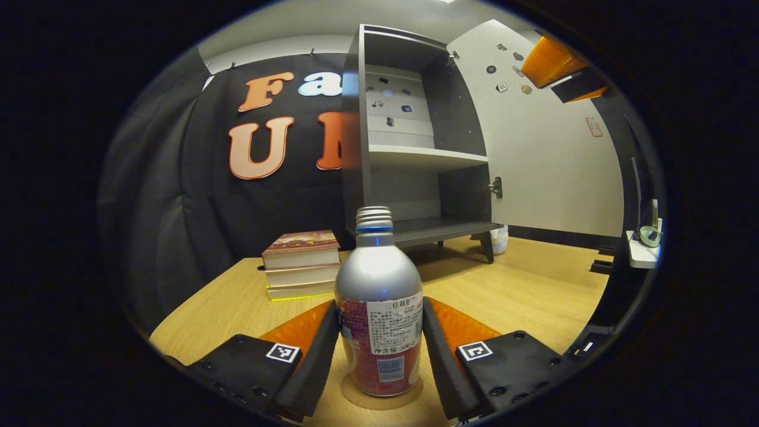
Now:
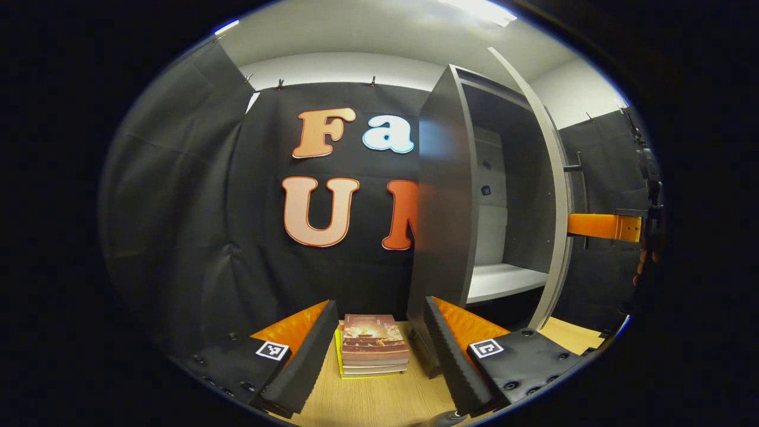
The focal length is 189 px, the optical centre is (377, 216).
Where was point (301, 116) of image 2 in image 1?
[248, 83]
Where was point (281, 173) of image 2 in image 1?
[228, 127]
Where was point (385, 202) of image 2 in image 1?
[317, 130]
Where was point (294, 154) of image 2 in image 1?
[239, 109]
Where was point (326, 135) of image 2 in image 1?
[267, 92]
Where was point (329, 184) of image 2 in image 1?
[268, 123]
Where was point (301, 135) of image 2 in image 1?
[247, 95]
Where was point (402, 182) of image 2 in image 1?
[332, 113]
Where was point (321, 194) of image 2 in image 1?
[261, 133]
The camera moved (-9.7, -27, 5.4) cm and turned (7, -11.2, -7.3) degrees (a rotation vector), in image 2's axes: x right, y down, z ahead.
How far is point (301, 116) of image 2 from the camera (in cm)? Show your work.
Same point in image 1: (248, 83)
Lens distortion: too large to triangulate
Depth ≈ 73.0 cm
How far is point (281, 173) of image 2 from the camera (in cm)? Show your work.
Same point in image 1: (228, 127)
Lens distortion: too large to triangulate
Depth ≈ 71.2 cm
